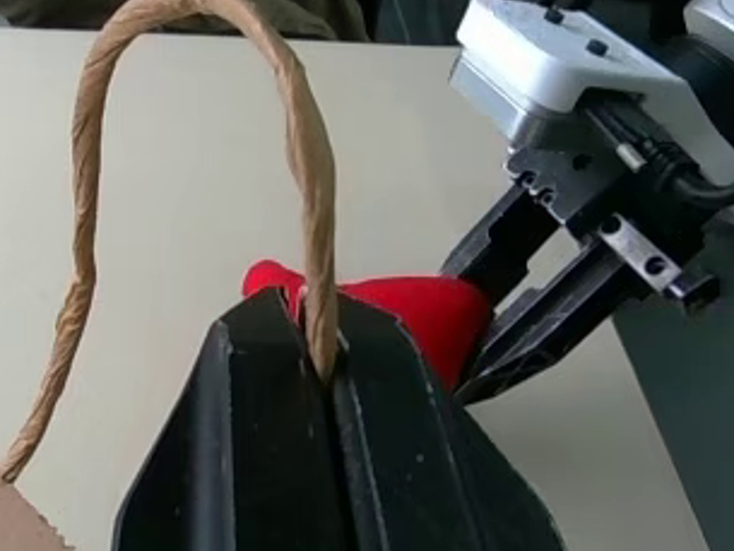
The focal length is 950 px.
How far into the scene is the spot at (44, 1), counting from the camera (m)? Use a full sentence. Seen from the camera, the spot at (44, 1) lies at a depth of 1.082 metres.
Could you work out the distance between the spot at (203, 405) and the spot at (335, 434) (m)? Use a full sentence. The segment joining the spot at (203, 405) and the spot at (335, 434) has a length of 0.010 metres.
Which has the larger distance to the camera, the spot at (203, 405) or the spot at (583, 217)? Use a full sentence. Of the spot at (203, 405) and the spot at (583, 217), the one farther from the camera is the spot at (583, 217).
At what distance from the camera does the spot at (417, 467) appear (m)? Tell me briefly. The camera depth at the spot at (417, 467) is 0.068 metres.
Could you check which is nearer to the camera, the spot at (335, 434) or the spot at (658, 463)? Use a full sentence. Between the spot at (658, 463) and the spot at (335, 434), the nearer to the camera turns out to be the spot at (335, 434).
